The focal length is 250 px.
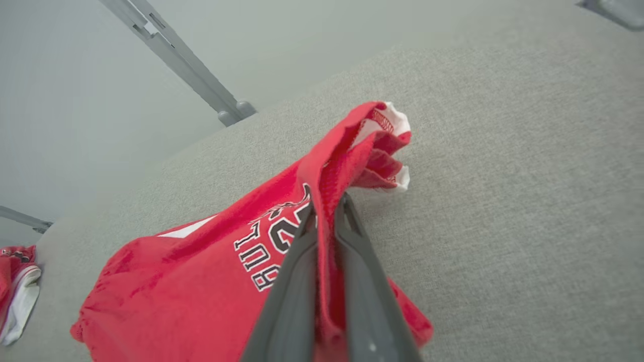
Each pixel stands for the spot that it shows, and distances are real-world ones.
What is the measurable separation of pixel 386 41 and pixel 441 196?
0.55m

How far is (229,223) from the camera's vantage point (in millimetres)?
177

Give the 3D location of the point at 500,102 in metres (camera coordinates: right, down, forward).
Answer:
(0.149, -0.065, 0.203)

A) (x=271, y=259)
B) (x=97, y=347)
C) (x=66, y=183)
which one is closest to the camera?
(x=271, y=259)

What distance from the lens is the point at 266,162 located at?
0.931ft

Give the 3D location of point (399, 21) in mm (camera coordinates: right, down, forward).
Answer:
(180, -371, 571)

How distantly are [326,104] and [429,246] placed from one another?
8.03 inches

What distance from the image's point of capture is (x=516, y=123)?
0.19 meters

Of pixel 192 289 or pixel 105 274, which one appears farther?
pixel 105 274

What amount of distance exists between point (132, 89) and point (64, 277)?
484 millimetres

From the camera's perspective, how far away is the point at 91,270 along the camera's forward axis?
0.33m

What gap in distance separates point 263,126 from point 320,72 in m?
0.38

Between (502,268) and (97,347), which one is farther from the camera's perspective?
(97,347)

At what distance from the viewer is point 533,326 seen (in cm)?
12.6

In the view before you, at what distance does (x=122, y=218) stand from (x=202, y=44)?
16.78 inches

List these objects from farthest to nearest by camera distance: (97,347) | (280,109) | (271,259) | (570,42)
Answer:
(280,109)
(570,42)
(97,347)
(271,259)

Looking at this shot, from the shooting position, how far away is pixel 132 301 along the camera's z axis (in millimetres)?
190

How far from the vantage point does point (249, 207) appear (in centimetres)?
17.2

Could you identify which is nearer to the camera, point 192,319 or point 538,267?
point 538,267

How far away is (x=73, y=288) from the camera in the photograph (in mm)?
324

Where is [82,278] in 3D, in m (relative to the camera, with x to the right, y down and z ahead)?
(-0.331, 0.135, 0.327)

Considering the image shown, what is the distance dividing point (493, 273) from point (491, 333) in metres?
0.03

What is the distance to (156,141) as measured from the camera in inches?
30.00
